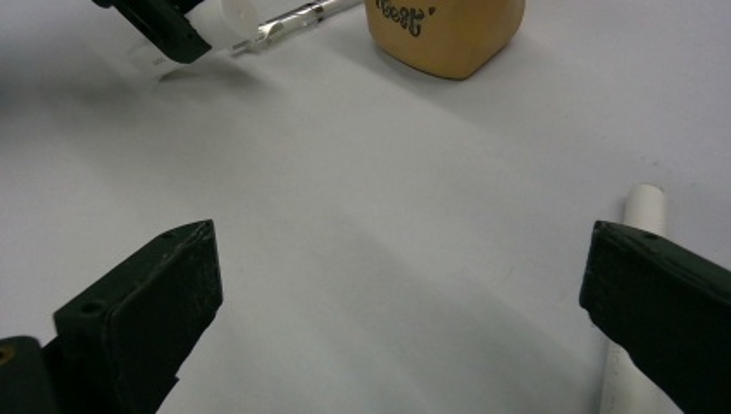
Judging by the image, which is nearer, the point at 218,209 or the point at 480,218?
the point at 480,218

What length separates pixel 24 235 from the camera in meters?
0.181

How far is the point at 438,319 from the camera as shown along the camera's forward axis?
0.434ft

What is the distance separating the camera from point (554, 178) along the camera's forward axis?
0.158m

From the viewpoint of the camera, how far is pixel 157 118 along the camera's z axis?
218mm

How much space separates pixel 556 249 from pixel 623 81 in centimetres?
10.4

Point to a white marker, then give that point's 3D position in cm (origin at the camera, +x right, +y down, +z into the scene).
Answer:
(643,211), at (10.0, 0.2, 13.3)

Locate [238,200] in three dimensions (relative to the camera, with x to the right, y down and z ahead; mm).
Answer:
(-59, -3, 175)

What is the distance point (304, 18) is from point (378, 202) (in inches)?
5.96

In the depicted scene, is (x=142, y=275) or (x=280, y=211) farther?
(x=280, y=211)

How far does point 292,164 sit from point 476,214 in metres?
0.089

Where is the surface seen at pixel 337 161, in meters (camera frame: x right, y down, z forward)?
(-0.013, -0.022, 0.180)

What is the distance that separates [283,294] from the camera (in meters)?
0.146

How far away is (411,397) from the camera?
0.393ft

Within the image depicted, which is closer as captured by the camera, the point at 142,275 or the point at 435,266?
the point at 142,275

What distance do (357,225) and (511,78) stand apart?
0.378 feet

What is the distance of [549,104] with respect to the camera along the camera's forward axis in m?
0.182

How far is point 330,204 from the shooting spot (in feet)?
0.546
